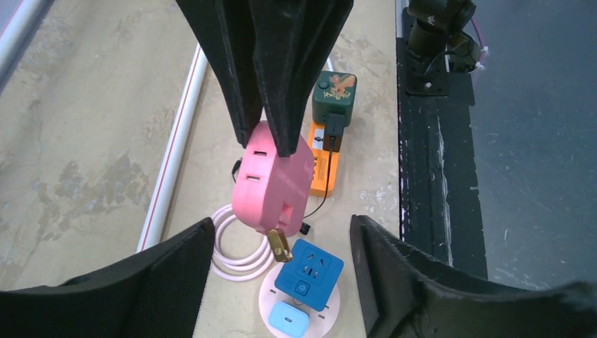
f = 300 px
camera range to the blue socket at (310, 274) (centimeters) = 32.5
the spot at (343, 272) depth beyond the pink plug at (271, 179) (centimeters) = 27.0
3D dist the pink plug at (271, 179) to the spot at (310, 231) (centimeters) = 30.3
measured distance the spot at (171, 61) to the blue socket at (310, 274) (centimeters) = 46.4
